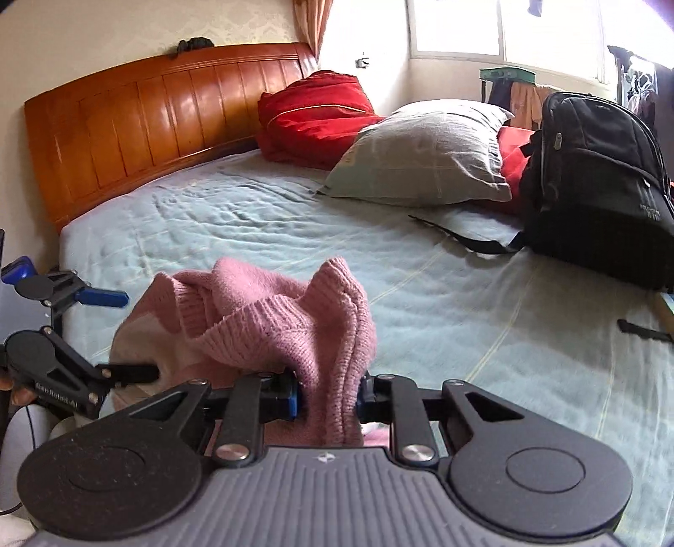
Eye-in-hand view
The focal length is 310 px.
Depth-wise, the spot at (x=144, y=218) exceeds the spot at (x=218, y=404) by 64.0 cm.
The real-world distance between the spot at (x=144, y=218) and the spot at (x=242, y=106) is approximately 87.5 cm.
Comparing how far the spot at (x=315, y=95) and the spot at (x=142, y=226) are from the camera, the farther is the spot at (x=315, y=95).
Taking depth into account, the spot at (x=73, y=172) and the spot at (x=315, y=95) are 100.5 cm apart.
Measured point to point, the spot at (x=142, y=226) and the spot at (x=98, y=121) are 67.7 cm apart.
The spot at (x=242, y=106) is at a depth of 127.1 cm.
